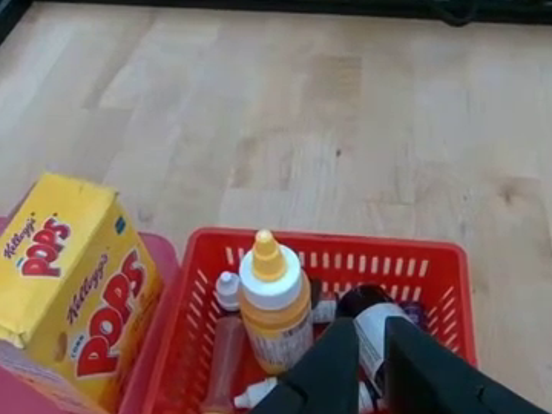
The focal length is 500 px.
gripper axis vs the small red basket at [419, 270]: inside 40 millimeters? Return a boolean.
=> false
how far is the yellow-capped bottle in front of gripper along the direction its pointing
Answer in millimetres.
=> 95 millimeters
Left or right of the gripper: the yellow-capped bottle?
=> left
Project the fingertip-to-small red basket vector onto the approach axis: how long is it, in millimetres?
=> 167 millimeters
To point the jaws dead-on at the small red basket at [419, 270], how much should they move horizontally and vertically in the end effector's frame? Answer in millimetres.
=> right: 46 millimeters and down: 55 millimeters
